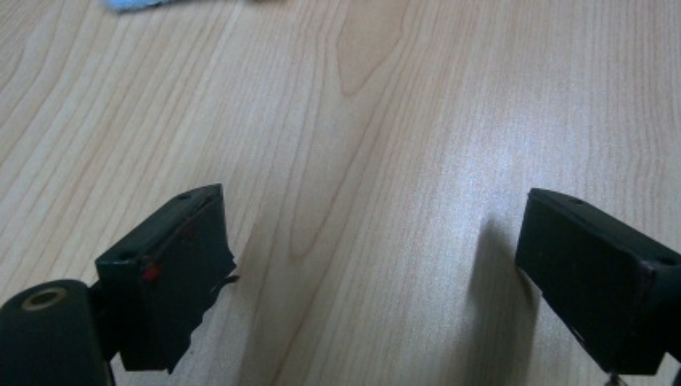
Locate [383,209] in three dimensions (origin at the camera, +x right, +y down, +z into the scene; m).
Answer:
(0.013, 0.005, 0.108)

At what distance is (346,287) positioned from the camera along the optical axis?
10.1cm

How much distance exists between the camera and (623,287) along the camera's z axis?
0.061 meters

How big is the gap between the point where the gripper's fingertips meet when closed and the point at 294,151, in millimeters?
33

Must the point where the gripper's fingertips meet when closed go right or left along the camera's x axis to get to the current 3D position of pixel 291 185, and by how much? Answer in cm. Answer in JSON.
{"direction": "left", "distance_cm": 2.5}

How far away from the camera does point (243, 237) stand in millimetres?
107

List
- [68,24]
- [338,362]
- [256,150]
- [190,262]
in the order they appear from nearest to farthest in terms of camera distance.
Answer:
[190,262] → [338,362] → [256,150] → [68,24]

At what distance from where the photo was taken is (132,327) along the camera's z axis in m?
0.062

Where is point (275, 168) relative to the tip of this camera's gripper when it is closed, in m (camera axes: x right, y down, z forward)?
(-0.031, -0.016, 0.001)

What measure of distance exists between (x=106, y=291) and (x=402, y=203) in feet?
0.256

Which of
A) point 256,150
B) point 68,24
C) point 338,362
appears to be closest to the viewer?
point 338,362

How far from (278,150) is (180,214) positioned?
4.8 cm

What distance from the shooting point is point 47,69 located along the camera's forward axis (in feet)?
0.435

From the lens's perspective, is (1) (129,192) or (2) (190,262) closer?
(2) (190,262)

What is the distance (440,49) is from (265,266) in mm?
98

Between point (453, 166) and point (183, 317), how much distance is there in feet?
0.284

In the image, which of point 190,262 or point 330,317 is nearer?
point 190,262

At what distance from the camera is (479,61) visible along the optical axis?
0.124 m

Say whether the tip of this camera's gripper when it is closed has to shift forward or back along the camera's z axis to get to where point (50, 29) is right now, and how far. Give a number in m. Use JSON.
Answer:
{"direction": "forward", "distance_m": 0.026}

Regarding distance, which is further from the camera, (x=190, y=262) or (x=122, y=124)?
(x=122, y=124)

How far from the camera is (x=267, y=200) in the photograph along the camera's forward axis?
0.111m

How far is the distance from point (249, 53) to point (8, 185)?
9.4 cm

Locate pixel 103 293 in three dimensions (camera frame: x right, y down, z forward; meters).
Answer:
(-0.042, 0.018, 0.061)

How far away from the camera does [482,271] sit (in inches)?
3.97

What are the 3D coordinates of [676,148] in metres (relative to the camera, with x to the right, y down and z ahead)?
(0.107, -0.014, 0.110)

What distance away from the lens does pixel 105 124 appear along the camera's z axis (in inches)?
4.85

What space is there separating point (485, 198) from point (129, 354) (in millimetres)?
99
